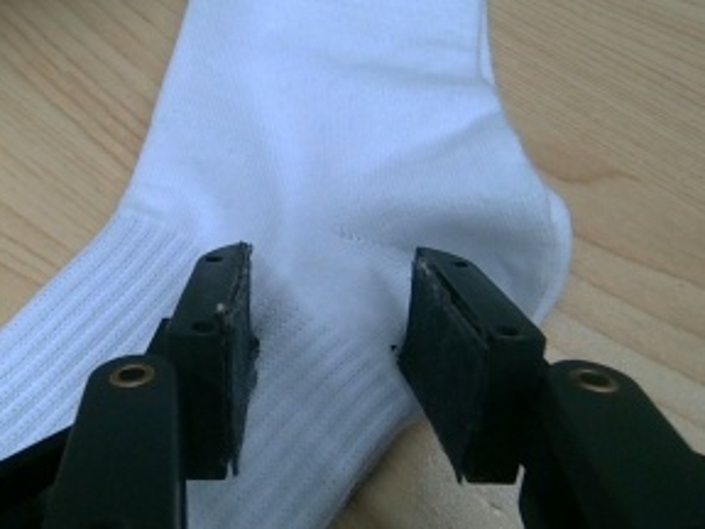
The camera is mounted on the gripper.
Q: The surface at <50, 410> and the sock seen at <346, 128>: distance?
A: 86 mm
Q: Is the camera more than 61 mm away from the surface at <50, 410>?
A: yes
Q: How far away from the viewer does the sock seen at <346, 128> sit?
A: 126 mm
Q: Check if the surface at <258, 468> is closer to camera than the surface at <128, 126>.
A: yes
